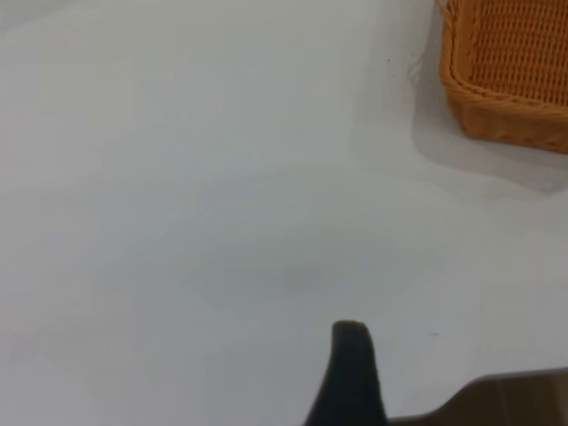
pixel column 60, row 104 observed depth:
61.1 cm.
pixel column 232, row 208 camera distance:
54.0 cm.
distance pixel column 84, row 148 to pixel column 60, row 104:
6.6 cm.
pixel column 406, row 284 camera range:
49.4 cm.
